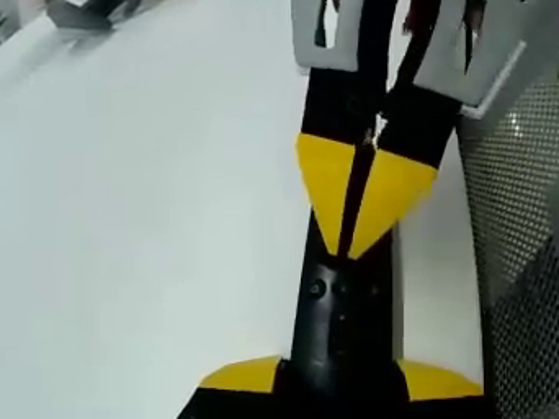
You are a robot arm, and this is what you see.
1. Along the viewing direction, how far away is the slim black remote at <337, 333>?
Roughly 13.2 centimetres.
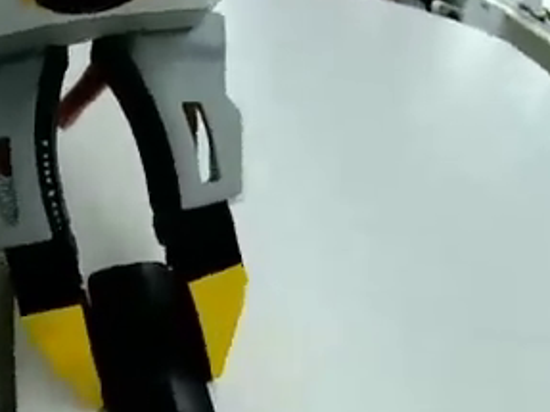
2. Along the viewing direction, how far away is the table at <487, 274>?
Roughly 24.4 centimetres.
